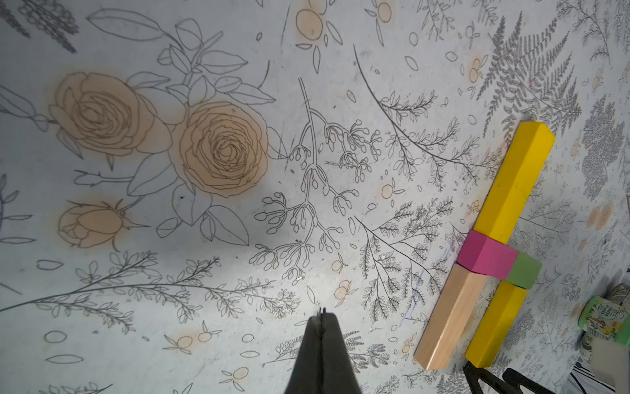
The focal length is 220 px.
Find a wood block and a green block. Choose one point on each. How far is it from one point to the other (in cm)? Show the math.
Wood block: at (464, 283), depth: about 18.6 cm
Green block: at (526, 268), depth: about 22.5 cm
Offset across the image: about 8.9 cm
Depth offset = 22.5 - 18.6 = 3.9 cm
Total distance = sqrt(offset across the image^2 + depth offset^2) = sqrt(8.9^2 + 3.9^2) = 9.7 cm
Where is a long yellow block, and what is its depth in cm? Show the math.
Pixel: (532, 142)
Opposite edges: (498, 172), (532, 187)
Span in the image = sqrt((532 - 498)^2 + (187 - 172)^2) = 37 px
Physical span: about 3.1 cm
Distance from the camera = focal length * physical span / span in the image = 220 * 3.1 / 37 = 18.4 cm
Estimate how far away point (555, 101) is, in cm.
19.6
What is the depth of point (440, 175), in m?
0.160
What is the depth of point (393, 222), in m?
0.153
